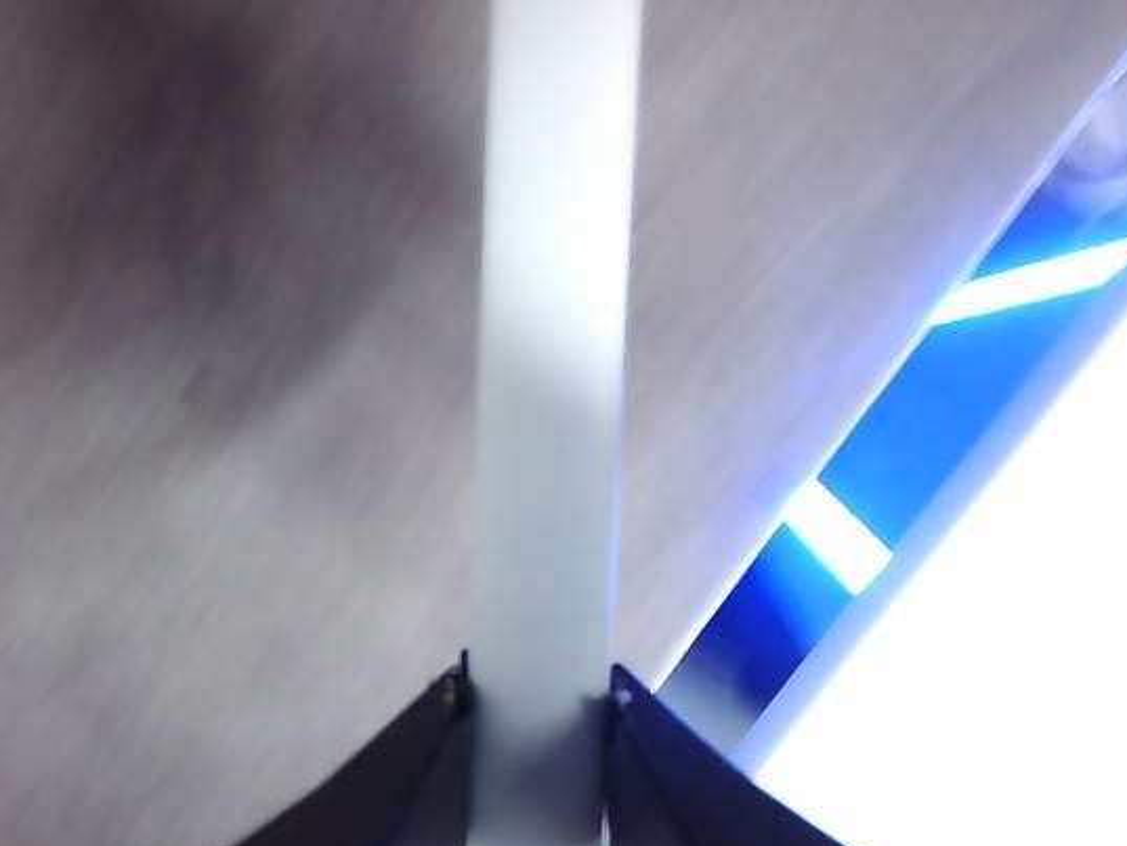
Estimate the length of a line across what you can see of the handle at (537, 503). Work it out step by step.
True size: about 1.6 cm
Endpoints: (480, 501), (616, 506)
Size in the image = sqrt((616 - 480)^2 + (506 - 501)^2) = 136 px
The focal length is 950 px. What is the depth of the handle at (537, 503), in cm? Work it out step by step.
Depth = focal length * true size / size in the image = 950 * 1.6 / 136 = 11.2 cm
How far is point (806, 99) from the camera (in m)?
0.237
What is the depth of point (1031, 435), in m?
0.256
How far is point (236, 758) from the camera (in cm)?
27.0
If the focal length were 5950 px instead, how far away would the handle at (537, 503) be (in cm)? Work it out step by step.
Depth = focal length * true size / size in the image = 5950 * 1.6 / 136 = 70.0 cm
